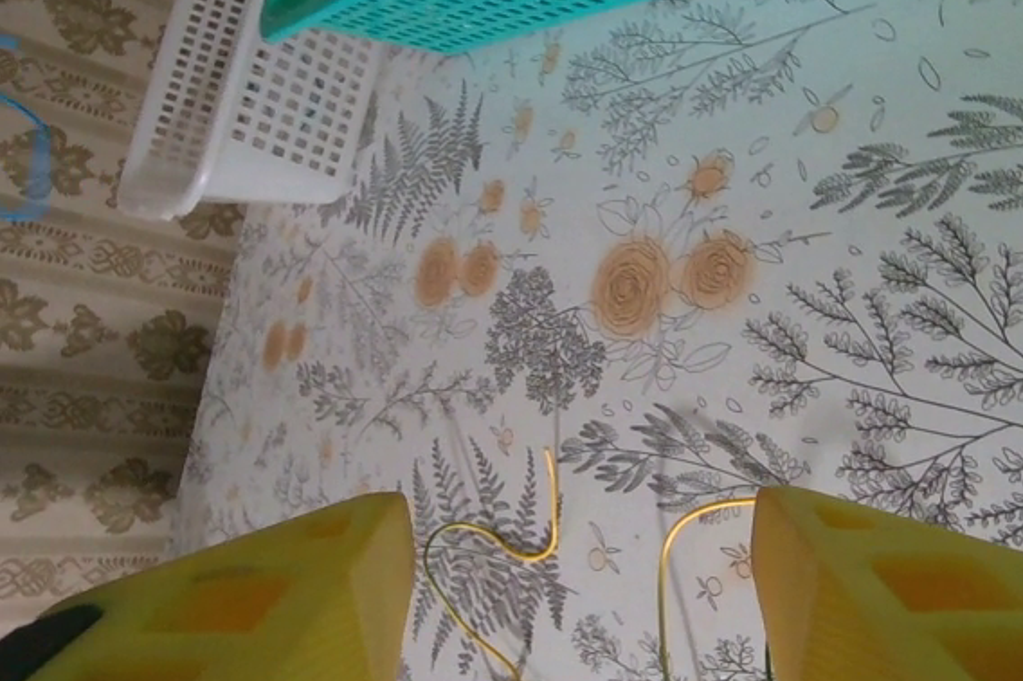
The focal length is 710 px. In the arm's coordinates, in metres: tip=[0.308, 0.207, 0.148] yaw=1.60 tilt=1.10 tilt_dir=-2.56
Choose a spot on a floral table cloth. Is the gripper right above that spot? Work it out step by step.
Floral table cloth: at (791, 222)
Going straight down, the gripper lands at: (960, 541)
Gap right in the image ≈ -0.031 m
Gap up in the image ≈ 0.101 m
Image right, in the arm's axes = (cos(yaw), sin(yaw)) = (cos(1.60), sin(1.60)) = (-0.029, 1.000)
Image up, in the arm's axes = (-sin(yaw), cos(yaw)) = (-1.000, -0.029)
Move = gap right × image right + gap up × image up = -0.031 × (-0.029, 1.000) + 0.101 × (-1.000, -0.029) = (-0.100, -0.034) m
New position = tip + move = (0.308, 0.207) + (-0.100, -0.034) = (0.208, 0.173) m
Length of the move = √((-0.100)² + (-0.034)²) = 0.106 m
Lined up (within 0.02 m)? 0.106 ≥ 0.02, so no
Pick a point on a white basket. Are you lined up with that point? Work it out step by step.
White basket: at (247, 118)
Going straight down, the gripper lands at: (960, 541)
Gap right in the image ≈ -0.318 m
Gap up in the image ≈ 0.248 m
Image right, in the arm's axes = (cos(yaw), sin(yaw)) = (cos(1.60), sin(1.60)) = (-0.029, 1.000)
Image up, in the arm's axes = (-sin(yaw), cos(yaw)) = (-1.000, -0.029)
Move = gap right × image right + gap up × image up = -0.318 × (-0.029, 1.000) + 0.248 × (-1.000, -0.029) = (-0.239, -0.325) m
New position = tip + move = (0.308, 0.207) + (-0.239, -0.325) = (0.069, -0.118) m
Length of the move = √((-0.239)² + (-0.325)²) = 0.403 m
Lined up (within 0.02 m)? 0.403 ≥ 0.02, so no
